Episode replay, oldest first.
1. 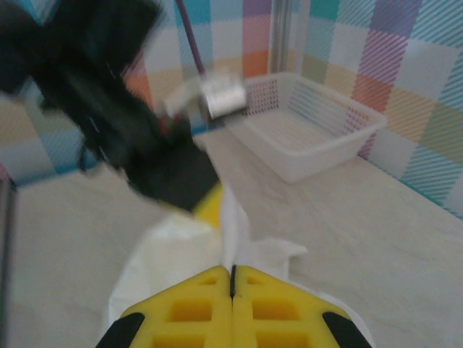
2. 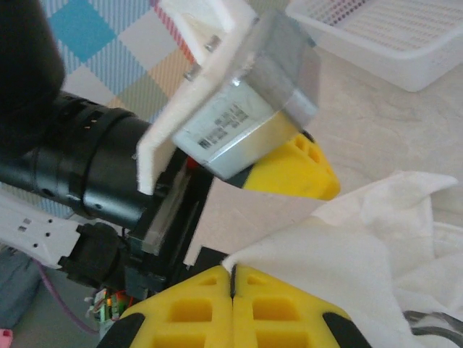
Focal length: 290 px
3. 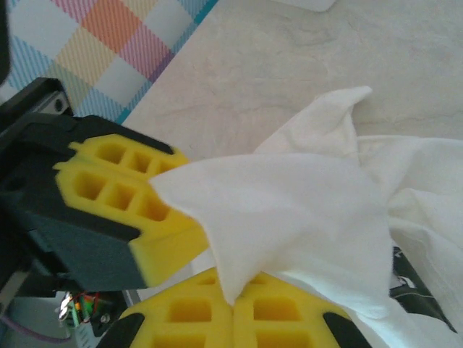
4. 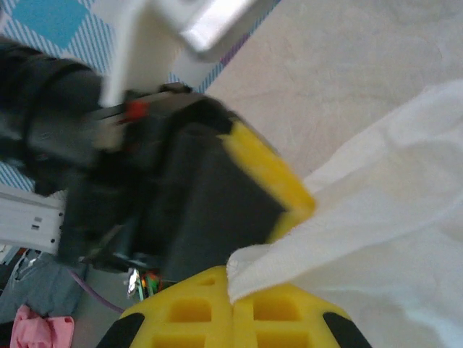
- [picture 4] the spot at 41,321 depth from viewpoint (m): 0.620
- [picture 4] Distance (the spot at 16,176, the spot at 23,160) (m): 0.578
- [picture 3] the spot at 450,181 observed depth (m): 0.238
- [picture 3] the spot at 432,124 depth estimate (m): 0.285
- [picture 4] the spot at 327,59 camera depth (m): 0.418
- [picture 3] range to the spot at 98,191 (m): 0.104
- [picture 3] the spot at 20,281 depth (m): 0.118
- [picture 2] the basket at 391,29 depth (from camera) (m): 0.543
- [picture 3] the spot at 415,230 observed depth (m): 0.217
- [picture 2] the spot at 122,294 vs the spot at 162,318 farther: spot at 122,294
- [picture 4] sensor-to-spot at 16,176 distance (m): 0.578
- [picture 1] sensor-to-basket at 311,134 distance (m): 0.722
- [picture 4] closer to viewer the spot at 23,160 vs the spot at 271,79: spot at 23,160
